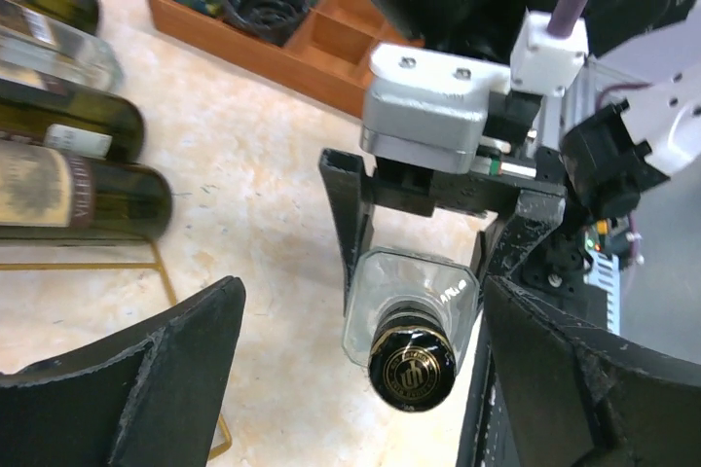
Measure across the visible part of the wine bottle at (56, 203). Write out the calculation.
Real size: about 6.3 cm
Edges: (56, 238), (57, 151)
Apparent size = sqrt((57 - 56)^2 + (238 - 151)^2) = 87 px
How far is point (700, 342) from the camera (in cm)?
45.5
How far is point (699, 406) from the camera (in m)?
0.054
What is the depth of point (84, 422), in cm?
6.5
